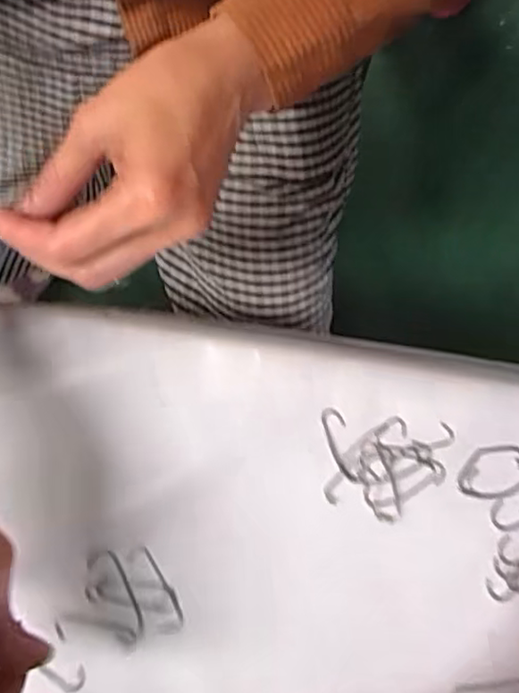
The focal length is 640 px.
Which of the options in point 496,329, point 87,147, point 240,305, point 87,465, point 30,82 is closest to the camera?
point 87,147

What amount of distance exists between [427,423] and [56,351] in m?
0.203

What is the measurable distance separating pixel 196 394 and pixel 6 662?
138mm

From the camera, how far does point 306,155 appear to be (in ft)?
1.398

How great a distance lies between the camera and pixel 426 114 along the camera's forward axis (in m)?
1.142

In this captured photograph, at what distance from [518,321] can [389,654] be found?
89.7cm

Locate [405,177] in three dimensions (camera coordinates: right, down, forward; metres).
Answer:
(0.263, -0.308, 1.126)

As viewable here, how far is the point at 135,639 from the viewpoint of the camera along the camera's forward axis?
1.174 feet

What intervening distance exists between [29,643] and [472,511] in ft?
0.720

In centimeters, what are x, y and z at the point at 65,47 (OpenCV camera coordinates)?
(-12.0, -18.4, 36.9)

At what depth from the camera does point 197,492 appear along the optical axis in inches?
13.99

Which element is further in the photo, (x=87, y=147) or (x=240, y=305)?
(x=240, y=305)

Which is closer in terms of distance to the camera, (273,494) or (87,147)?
(87,147)

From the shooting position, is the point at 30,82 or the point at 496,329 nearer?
the point at 30,82

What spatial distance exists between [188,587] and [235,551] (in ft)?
0.096

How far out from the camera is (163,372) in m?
0.355

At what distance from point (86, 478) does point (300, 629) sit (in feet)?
0.438

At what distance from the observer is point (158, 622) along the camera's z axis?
35.7cm

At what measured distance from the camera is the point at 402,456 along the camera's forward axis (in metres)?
0.360

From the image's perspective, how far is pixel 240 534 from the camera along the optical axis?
0.358m

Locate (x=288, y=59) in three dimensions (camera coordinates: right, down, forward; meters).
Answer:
(0.013, -0.124, 0.259)

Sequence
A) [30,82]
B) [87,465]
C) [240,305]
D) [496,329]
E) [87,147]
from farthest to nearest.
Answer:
[496,329], [240,305], [30,82], [87,465], [87,147]

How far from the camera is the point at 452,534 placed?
360 millimetres
